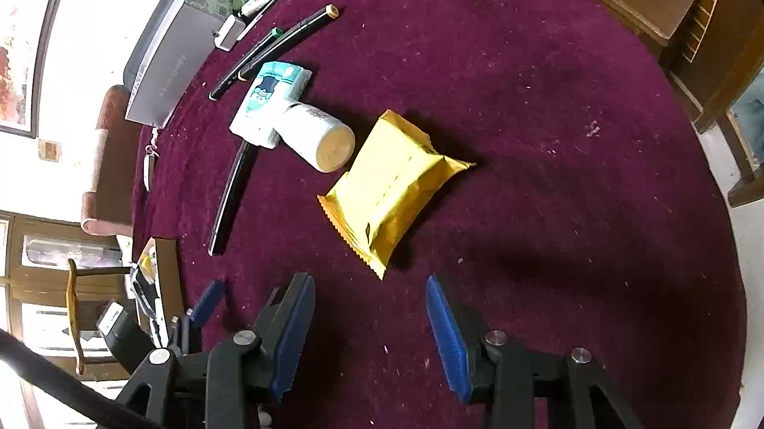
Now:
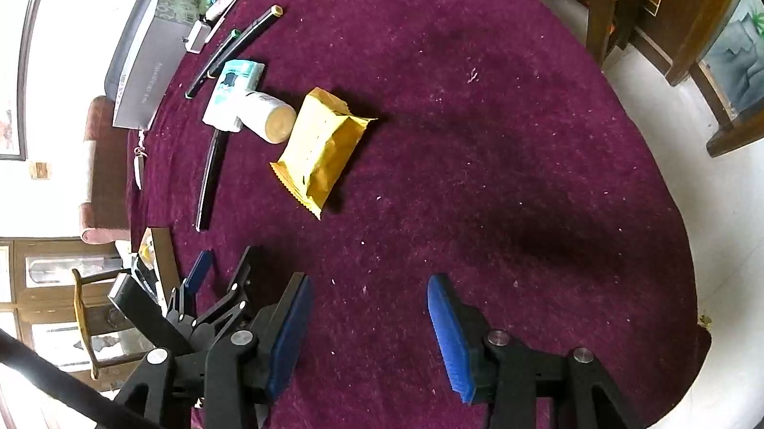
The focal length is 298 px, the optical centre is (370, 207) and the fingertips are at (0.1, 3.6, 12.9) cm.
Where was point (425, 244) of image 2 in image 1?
[512, 319]
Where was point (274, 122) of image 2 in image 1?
[327, 146]
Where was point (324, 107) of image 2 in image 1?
[409, 141]
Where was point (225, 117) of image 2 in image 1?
[258, 128]
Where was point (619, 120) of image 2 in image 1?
[710, 187]
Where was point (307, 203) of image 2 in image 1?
[364, 254]
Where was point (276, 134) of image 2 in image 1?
[329, 161]
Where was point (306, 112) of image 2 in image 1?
[379, 141]
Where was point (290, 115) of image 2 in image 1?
[349, 139]
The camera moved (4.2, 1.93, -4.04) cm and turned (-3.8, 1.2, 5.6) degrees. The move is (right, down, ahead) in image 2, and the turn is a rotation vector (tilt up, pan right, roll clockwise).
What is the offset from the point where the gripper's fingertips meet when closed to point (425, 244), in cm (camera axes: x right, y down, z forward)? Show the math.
Match in image 1: (512, 319)
Lens distortion: too large to triangulate
Depth by eye ≈ 17.6 cm
Right of the camera = (x - centre x) * depth / focal length = (425 - 370) * 17.6 / 298 = 3.2 cm
Down from the camera = (y - centre y) * depth / focal length = (244 - 207) * 17.6 / 298 = 2.2 cm
From the fingertips = (right, down, depth) - fingertips = (3.2, 2.2, 17.6) - (0.1, 3.6, 12.9) = (3.1, -1.4, 4.7) cm
Between the fingers? no
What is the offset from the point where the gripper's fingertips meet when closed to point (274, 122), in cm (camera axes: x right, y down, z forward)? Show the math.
Match in image 1: (327, 146)
Lens distortion: too large to triangulate
Depth by eye ≈ 22.2 cm
Right of the camera ≈ -7.6 cm
Down from the camera ≈ -6.8 cm
From the fingertips = (right, down, depth) - fingertips = (-7.6, -6.8, 22.2) - (0.1, 3.6, 12.9) = (-7.7, -10.4, 9.3) cm
Between the fingers? no
